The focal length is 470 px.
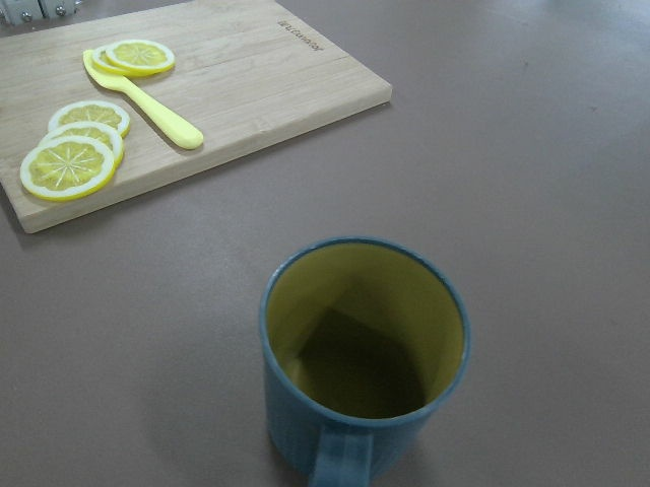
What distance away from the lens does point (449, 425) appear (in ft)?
0.84

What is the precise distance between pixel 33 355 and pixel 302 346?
0.15m

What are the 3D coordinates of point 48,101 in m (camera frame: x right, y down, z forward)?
(-0.221, -0.115, 0.375)

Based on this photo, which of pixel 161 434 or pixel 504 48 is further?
pixel 504 48

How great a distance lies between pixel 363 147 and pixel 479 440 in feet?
0.82

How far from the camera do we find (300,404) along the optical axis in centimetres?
16.2

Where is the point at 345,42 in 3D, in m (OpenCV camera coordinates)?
(0.023, -0.228, 0.528)

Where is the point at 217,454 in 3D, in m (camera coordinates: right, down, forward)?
(-0.054, 0.103, 0.235)

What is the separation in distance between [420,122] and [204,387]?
0.31 metres

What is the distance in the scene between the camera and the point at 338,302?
24.0cm

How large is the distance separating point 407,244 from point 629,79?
1.329 ft

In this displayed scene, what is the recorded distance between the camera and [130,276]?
29.7 centimetres

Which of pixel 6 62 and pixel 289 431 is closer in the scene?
pixel 289 431

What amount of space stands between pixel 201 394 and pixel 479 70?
0.45 meters

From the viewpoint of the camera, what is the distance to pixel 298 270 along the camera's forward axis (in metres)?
0.20

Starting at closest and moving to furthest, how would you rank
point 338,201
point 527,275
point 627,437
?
point 627,437 → point 527,275 → point 338,201

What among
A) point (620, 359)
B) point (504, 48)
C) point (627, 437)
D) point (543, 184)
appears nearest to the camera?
point (627, 437)

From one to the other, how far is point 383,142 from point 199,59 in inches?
7.45

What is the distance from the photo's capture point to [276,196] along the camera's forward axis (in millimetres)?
357

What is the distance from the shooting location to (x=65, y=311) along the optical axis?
276 mm

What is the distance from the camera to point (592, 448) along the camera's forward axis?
0.26 m

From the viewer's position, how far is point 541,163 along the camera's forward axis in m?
0.42

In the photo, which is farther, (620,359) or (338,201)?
(338,201)
